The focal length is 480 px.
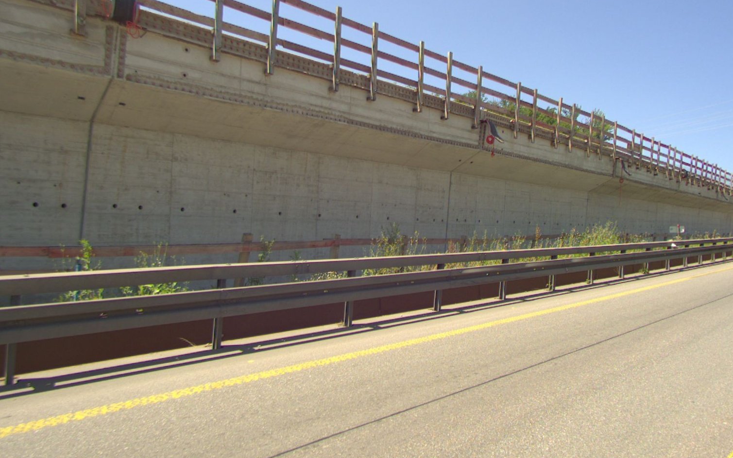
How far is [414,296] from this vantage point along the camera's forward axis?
889 cm

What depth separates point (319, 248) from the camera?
1160cm

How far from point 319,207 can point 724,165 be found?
34935 millimetres

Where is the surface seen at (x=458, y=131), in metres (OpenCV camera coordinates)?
(2.57, -2.61, 13.43)

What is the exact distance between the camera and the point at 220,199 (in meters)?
9.88

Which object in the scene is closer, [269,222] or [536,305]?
[536,305]

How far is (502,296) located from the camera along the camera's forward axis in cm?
966

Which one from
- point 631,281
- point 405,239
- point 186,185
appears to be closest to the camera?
point 186,185

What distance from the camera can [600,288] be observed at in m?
11.1

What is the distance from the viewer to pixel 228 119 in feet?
30.4

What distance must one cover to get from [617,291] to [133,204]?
1011 centimetres

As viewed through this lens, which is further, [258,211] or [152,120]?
[258,211]

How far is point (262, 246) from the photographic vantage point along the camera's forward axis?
861 centimetres

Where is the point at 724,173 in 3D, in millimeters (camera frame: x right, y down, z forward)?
(25232, -3802, 34281)

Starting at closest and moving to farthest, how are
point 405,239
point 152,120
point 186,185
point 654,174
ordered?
point 152,120 → point 186,185 → point 405,239 → point 654,174

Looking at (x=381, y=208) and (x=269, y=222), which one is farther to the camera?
(x=381, y=208)

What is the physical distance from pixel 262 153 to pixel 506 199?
9.79m

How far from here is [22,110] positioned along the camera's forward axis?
295 inches

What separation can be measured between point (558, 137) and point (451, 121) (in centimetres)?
579

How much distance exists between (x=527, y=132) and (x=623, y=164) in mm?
8190

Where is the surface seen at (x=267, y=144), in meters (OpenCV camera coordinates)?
(-2.15, -1.77, 10.48)

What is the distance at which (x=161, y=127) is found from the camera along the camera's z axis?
8.94 meters

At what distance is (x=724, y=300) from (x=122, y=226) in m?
11.4
